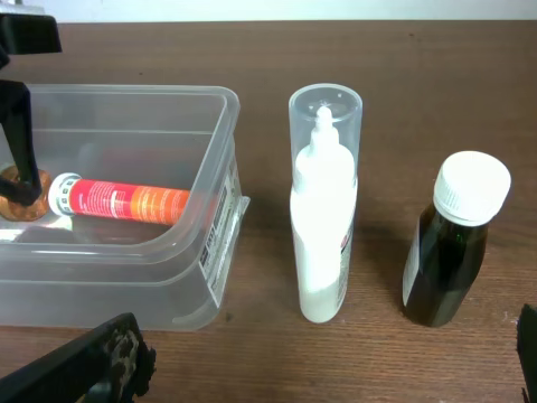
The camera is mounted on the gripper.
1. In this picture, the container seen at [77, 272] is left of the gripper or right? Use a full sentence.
The container seen at [77, 272] lies to the gripper's left.
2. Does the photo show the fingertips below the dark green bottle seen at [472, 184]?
Yes.
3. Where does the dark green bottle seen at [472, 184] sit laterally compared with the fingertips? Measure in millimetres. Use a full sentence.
The TCP must translate sideways to align with the dark green bottle seen at [472, 184], by 67 millimetres to the right.
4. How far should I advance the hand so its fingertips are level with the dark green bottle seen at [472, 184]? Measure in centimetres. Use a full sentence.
Looking down the gripper's axis, the fingertips are behind the dark green bottle seen at [472, 184] by 7.2 centimetres.
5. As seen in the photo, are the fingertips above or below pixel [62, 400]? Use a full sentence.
In the photo, the fingertips are above pixel [62, 400].
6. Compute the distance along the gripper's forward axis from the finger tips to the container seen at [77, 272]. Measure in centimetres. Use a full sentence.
The axial distance from the jaws to the container seen at [77, 272] is 6.7 centimetres.
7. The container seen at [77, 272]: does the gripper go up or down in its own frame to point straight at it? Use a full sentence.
To aim directly at the container seen at [77, 272], the end effector must shift, in its own frame, down.
